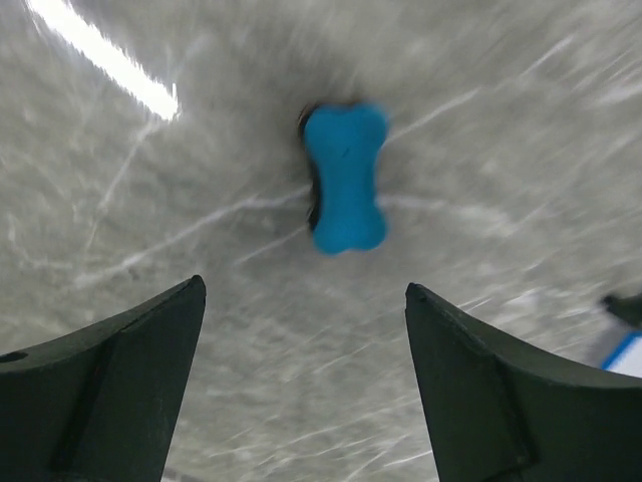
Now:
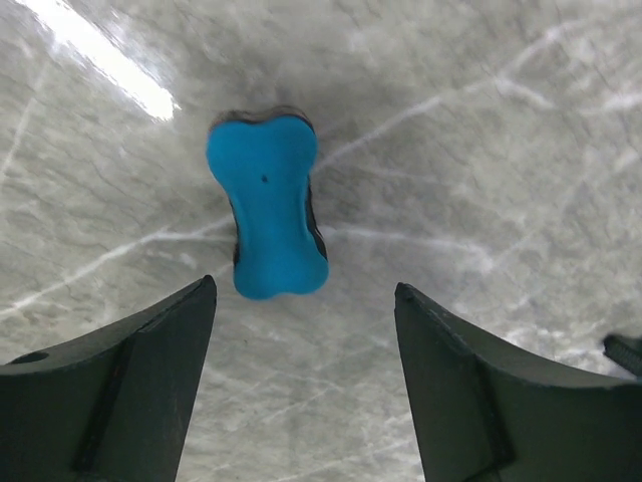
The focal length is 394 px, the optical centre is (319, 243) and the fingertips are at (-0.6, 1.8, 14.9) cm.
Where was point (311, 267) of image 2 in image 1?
[373, 228]
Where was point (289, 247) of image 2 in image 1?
[358, 210]
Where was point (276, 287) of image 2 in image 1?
[345, 244]
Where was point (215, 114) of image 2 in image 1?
[303, 104]
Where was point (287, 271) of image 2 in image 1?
[354, 231]
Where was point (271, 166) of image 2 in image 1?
[351, 144]
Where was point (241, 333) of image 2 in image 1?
[304, 290]
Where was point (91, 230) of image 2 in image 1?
[195, 198]
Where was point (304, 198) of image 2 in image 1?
[373, 170]
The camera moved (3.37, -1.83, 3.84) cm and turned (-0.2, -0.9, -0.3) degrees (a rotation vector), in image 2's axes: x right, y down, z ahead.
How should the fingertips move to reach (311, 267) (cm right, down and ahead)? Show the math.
In image 1: (373, 228)
Lens distortion: small
Corrected for the turn = (373, 228) rotated by (0.2, 0.9, 0.3) degrees = (379, 227)
Shift in x = 379 − 311 = 68 px
Pixels from centre = 379 − 319 = 60 px
Depth = (focal length × move right − pixels from centre × move ahead) / shift = (394 × 3.37 − 60 × 3.84) / 68 = (1327.78 − 230.4) / 68 = 1097.38 / 68 = 16.1 cm
Right of the camera = (x − centre x) × depth / focal length = (311 − 319) × 16.1 / 394 = -0.3 cm
Down from the camera = (y − centre y) × depth / focal length = (267 − 243) × 16.1 / 394 = 1.0 cm
From the fingertips = (right, down, depth) − fingertips = (-0.3, 1.0, 16.1) − (-0.6, 1.8, 14.9) = (0.3, -0.8, 1.2) cm
Would closing now pinch that exact spot? maybe
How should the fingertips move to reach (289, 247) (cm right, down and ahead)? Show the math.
In image 1: (358, 210)
Lens distortion: small
Corrected for the turn = (358, 210) rotated by (0.2, 0.9, 0.3) degrees = (364, 209)
Shift in x = 364 − 289 = 75 px
Pixels from centre = 364 − 319 = 45 px
Depth = (focal length × move right − pixels from centre × move ahead) / shift = (394 × 3.37 − 45 × 3.84) / 75 = (1327.78 − 172.8) / 75 = 1154.98 / 75 = 15.4 cm
Right of the camera = (x − centre x) × depth / focal length = (289 − 319) × 15.4 / 394 = -1.2 cm
Down from the camera = (y − centre y) × depth / focal length = (247 − 243) × 15.4 / 394 = 0.2 cm
From the fingertips = (right, down, depth) − fingertips = (-1.2, 0.2, 15.4) − (-0.6, 1.8, 14.9) = (-0.6, -1.6, 0.5) cm
Would closing now pinch that exact spot? no
